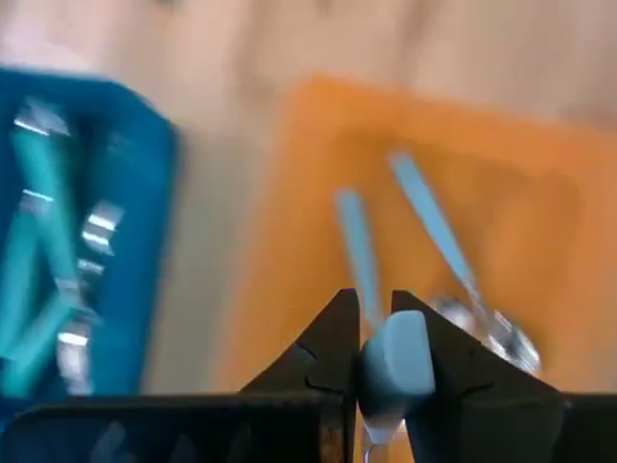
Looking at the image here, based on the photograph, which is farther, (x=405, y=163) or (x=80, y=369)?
(x=80, y=369)

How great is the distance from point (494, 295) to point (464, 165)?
8.4 centimetres

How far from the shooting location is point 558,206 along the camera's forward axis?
9.60 inches

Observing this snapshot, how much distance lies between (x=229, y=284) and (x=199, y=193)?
0.068m

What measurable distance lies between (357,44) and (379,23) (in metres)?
0.019

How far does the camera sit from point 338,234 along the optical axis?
277mm

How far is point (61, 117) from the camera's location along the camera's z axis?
1.043 ft

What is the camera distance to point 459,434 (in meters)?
0.061

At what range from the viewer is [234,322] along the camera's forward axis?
0.972 ft

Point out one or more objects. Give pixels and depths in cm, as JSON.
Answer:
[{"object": "pale-blue spoon", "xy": [391, 367], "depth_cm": 7.2}]

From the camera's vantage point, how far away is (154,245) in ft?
0.955

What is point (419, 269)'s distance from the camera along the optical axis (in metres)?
0.264

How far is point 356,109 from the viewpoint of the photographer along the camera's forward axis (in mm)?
275

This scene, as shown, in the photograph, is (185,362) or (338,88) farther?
(185,362)

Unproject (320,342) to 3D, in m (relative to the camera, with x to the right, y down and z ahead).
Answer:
(0.002, 0.020, 0.074)

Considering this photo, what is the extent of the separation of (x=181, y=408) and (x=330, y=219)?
0.245 meters

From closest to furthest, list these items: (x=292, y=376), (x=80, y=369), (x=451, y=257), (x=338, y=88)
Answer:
(x=292, y=376) < (x=451, y=257) < (x=338, y=88) < (x=80, y=369)

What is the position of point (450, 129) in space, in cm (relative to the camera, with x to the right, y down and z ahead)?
(9.1, -6.5, 26.0)
